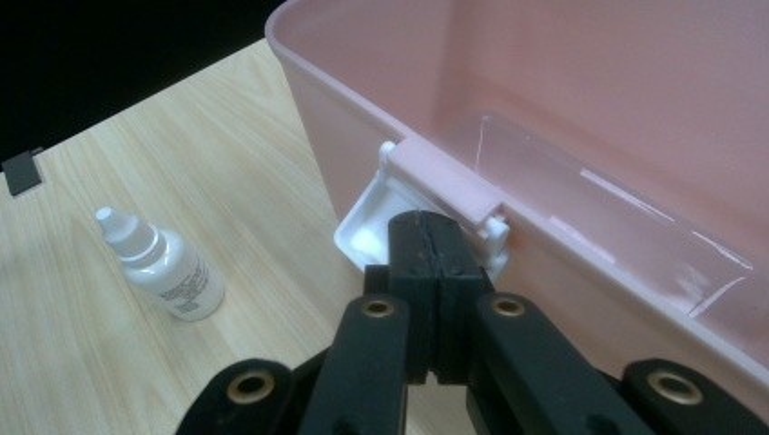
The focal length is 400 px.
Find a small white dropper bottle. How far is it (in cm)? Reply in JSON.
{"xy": [164, 265], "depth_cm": 18.6}
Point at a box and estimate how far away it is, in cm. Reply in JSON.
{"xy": [581, 116], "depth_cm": 25.4}
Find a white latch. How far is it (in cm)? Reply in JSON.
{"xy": [367, 234], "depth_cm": 10.6}
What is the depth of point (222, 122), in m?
0.318
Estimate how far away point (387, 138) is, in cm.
9.9
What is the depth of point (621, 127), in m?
0.237
